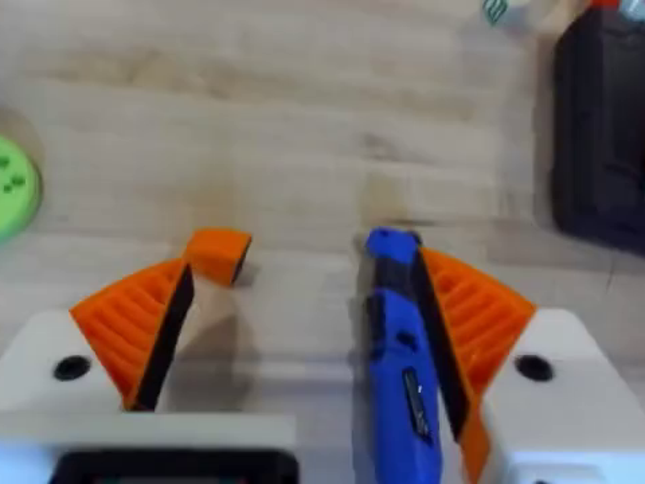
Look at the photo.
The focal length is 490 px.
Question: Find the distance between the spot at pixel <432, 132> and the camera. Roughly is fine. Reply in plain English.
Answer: Estimated at 18 inches.

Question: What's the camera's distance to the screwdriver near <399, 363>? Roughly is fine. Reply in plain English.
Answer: Depth: 14 inches.

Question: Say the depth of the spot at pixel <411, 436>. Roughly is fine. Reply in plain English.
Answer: Estimated at 13 inches.

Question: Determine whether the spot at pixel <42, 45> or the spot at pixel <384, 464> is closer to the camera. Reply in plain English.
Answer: Closer: the spot at pixel <384, 464>

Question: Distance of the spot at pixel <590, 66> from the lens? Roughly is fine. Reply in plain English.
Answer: It's 18 inches away.

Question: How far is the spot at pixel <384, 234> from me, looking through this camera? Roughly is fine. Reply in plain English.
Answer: Around 15 inches.

